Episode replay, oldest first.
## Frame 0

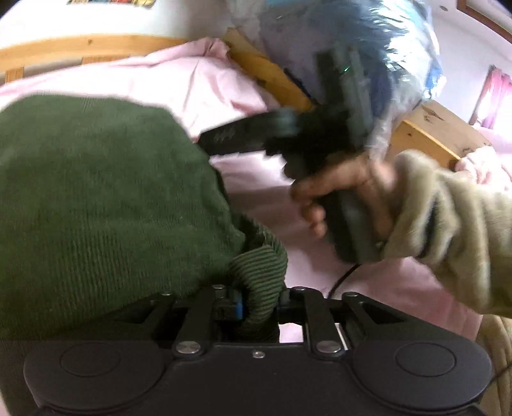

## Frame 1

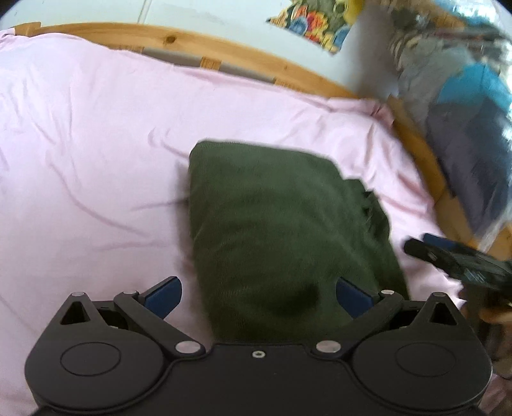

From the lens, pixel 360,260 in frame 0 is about 176 mm away.
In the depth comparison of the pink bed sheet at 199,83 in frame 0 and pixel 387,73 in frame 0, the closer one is pixel 387,73 in frame 0.
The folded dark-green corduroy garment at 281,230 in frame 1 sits 197 mm from the camera.
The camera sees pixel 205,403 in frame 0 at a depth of 39 mm.
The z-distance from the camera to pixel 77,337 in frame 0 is 51 mm.
